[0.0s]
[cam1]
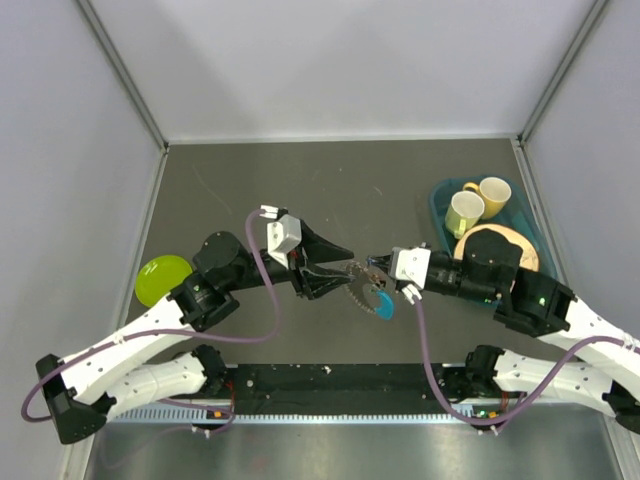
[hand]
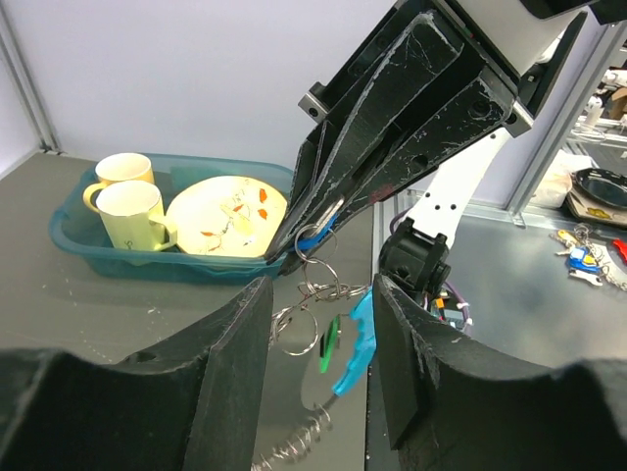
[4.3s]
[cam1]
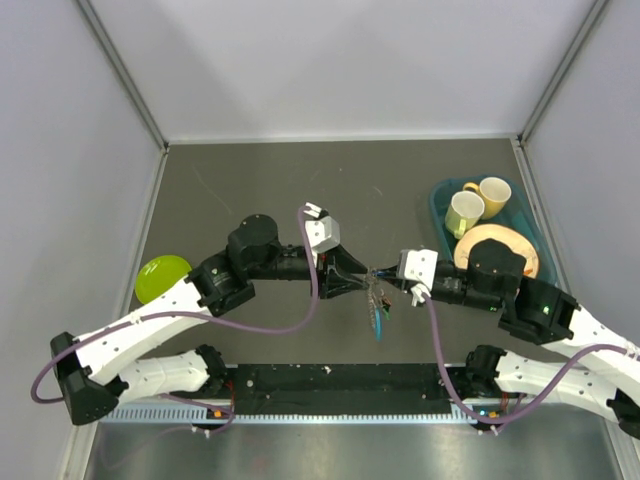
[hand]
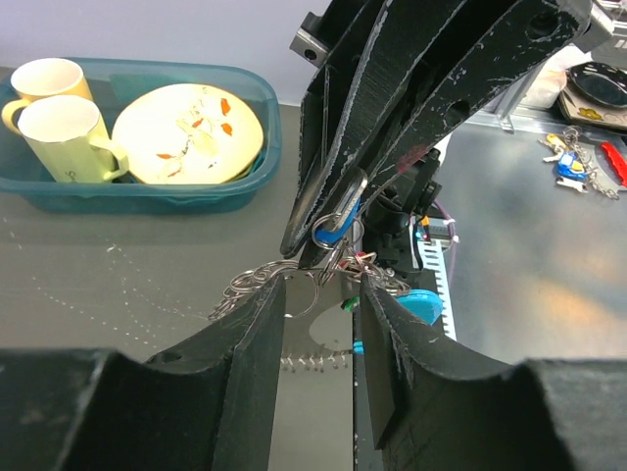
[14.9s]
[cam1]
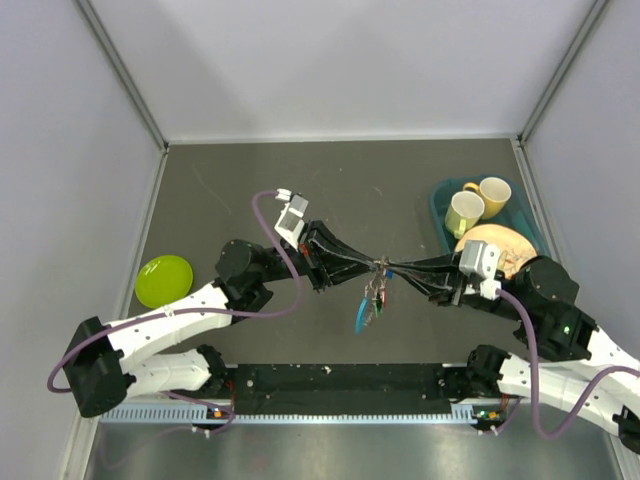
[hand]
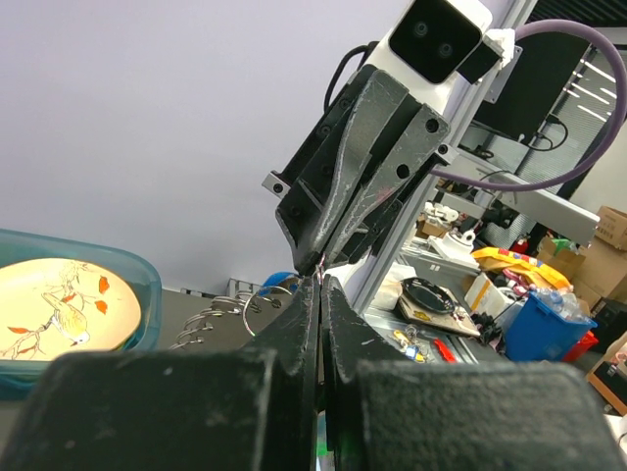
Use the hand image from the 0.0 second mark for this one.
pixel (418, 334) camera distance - 8.8 cm
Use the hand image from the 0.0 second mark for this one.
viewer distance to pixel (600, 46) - 58.3 cm
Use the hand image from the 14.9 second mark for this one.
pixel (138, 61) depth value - 57.0 cm
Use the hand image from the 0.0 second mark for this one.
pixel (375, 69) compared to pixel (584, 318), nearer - pixel (375, 69)
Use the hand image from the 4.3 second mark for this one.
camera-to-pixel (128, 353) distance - 41.5 cm
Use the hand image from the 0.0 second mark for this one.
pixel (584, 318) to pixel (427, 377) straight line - 68.2 cm
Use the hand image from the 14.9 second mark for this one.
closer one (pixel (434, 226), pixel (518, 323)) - pixel (434, 226)
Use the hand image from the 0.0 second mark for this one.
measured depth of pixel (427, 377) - 7.1 cm
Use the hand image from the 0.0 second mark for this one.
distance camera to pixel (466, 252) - 69.7 cm
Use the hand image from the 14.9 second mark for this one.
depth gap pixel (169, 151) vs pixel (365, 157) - 45.2 cm
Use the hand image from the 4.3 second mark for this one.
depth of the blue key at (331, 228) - 14.1 cm
